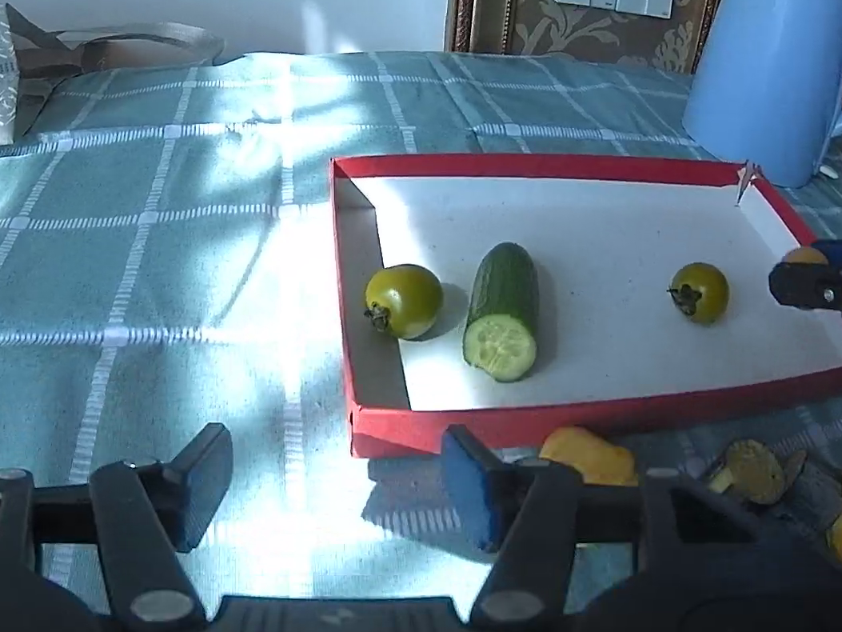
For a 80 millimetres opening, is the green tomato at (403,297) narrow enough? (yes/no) Yes.
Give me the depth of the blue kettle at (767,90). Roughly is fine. 395 millimetres.
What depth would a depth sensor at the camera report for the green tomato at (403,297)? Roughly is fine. 264 millimetres.
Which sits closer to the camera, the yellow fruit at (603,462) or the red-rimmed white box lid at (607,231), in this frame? The yellow fruit.
